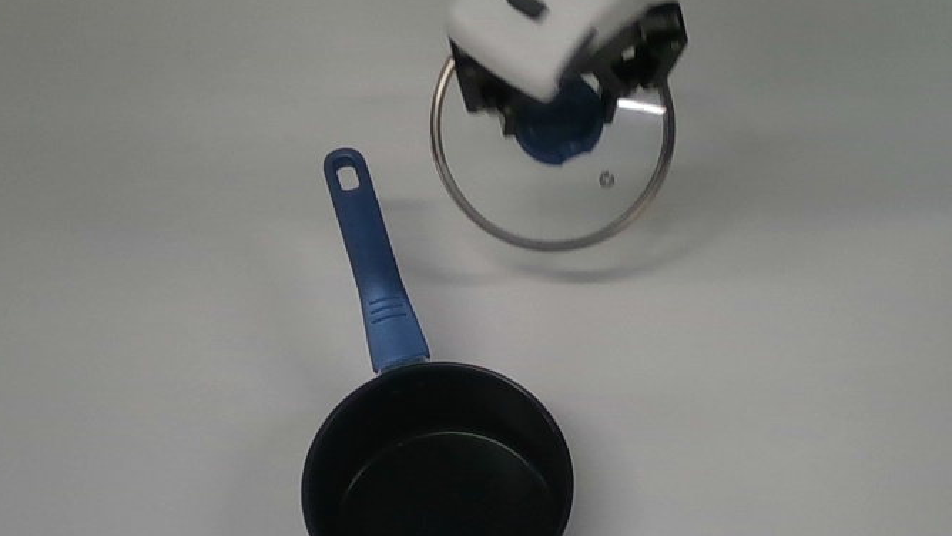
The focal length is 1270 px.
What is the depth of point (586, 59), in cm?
70.4
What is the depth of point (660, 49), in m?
0.763
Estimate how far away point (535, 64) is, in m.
0.626
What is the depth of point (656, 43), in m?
0.762
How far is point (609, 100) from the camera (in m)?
0.814
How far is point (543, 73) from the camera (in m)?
0.627
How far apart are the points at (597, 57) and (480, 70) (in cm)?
8.0
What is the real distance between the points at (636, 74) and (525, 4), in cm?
18.4
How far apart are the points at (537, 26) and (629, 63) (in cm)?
18.6
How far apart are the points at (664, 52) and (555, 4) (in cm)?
15.5
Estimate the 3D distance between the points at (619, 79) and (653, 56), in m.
0.025
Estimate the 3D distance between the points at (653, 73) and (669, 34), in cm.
3.9
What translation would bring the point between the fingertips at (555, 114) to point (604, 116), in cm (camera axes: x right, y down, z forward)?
3.3, 0.3, -0.8
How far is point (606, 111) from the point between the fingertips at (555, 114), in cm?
3.6
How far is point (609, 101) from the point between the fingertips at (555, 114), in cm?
4.3
